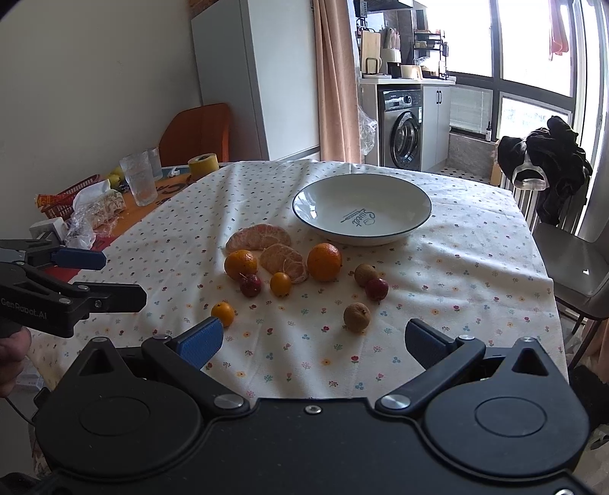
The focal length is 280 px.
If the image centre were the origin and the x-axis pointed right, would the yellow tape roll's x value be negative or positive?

negative

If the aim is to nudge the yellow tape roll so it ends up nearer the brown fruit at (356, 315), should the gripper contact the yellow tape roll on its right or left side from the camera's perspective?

left

